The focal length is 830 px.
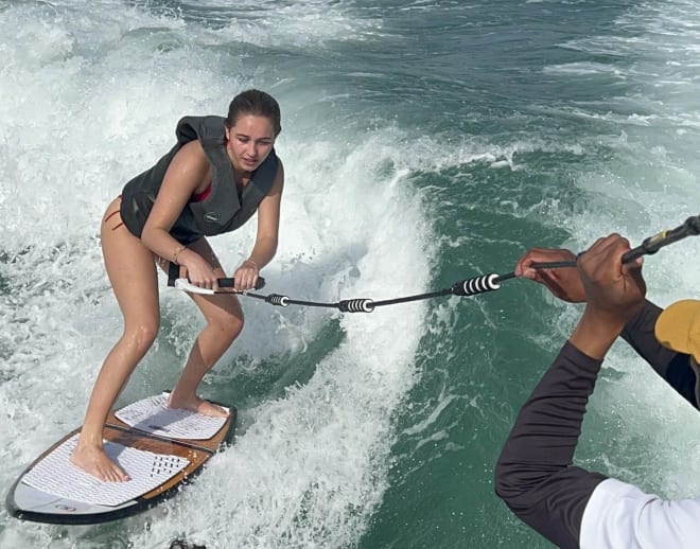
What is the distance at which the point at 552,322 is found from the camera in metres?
5.10

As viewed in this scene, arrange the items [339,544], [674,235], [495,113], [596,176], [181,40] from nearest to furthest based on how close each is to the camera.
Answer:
[674,235] → [339,544] → [596,176] → [495,113] → [181,40]

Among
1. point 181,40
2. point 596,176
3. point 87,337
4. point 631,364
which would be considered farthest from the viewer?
point 181,40

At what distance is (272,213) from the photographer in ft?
13.7

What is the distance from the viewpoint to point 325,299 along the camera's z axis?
19.3 ft

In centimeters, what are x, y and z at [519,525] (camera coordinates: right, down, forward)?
(80, 118, 390)

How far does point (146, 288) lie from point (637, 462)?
8.52 feet

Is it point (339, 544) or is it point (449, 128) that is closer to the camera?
point (339, 544)

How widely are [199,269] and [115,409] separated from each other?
4.85 ft

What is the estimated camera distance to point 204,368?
459cm

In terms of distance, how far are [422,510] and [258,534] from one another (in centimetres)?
82

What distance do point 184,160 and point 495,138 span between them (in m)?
4.19

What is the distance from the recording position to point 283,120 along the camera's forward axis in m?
8.64

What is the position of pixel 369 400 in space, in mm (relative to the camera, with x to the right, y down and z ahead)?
(110, 707, 4664)

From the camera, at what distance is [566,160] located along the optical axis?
6.90 m

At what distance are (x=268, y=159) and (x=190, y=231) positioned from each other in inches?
21.2

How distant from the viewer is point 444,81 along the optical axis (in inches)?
377

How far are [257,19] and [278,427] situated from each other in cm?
989

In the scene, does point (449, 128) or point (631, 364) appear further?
point (449, 128)

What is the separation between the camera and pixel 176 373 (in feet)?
17.8

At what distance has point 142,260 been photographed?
4113mm

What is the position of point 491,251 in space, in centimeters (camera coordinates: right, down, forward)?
(98, -16, 571)

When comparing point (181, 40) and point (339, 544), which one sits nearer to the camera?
point (339, 544)
